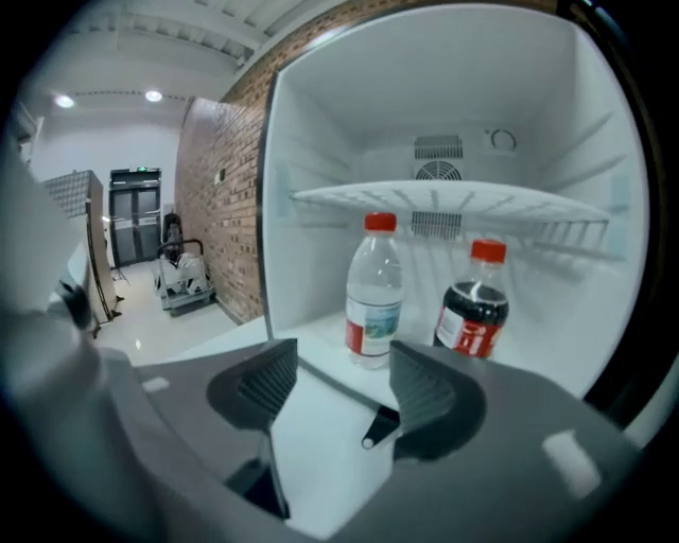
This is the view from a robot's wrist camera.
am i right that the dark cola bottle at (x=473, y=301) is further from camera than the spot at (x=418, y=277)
no
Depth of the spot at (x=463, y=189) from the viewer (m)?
about 0.104 metres
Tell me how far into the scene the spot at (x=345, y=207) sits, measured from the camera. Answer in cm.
about 30.4 centimetres
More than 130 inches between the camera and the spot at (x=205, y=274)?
no
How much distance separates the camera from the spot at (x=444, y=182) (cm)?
about 10.8 centimetres
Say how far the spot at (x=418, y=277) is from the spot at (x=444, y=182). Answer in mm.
about 218 millimetres
